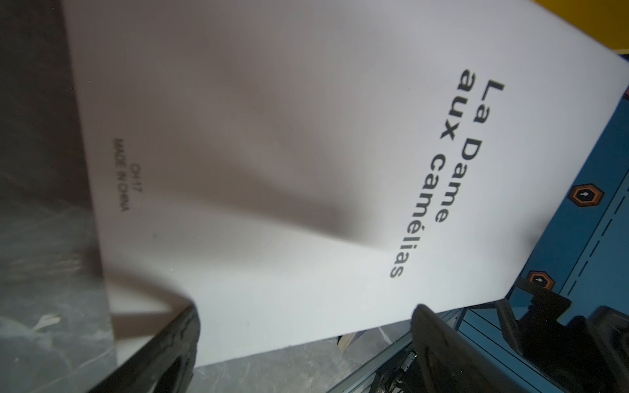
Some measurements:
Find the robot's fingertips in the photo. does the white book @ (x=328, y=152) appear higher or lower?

higher

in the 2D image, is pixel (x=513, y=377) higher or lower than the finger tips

lower

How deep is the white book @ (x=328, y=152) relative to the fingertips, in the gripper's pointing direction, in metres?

approximately 0.023 metres

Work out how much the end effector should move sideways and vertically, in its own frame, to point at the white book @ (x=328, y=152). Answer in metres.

right 0.010 metres, up 0.062 metres

